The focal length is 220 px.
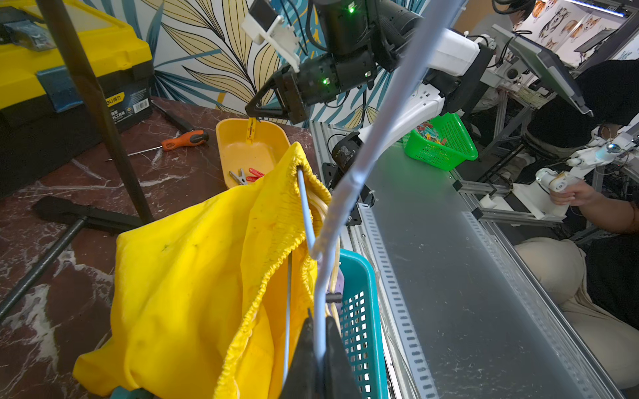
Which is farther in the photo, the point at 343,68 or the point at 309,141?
the point at 309,141

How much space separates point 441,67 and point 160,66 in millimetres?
690

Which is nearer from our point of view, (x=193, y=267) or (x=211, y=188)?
(x=193, y=267)

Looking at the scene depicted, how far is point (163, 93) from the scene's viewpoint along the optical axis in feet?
2.15

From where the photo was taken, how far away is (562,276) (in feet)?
2.41

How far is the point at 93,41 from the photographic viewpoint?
381mm

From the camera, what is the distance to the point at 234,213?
0.25 meters

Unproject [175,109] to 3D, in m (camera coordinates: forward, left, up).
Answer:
(0.604, 0.389, 0.226)

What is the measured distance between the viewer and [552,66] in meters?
0.47

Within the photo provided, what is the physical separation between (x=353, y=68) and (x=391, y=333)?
0.42 metres

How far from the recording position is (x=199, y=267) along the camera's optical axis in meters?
0.22

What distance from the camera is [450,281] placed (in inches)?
20.40

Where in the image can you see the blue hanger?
(348, 187)

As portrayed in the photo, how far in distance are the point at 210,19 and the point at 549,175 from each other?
1123 millimetres

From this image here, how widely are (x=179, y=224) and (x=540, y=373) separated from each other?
0.69 meters

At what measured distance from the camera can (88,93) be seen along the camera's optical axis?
21.2cm

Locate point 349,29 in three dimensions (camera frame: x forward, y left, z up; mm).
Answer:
(266, -37, 189)

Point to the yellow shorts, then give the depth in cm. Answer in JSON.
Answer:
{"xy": [190, 277], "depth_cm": 21.4}

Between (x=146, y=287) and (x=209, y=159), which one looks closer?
(x=146, y=287)
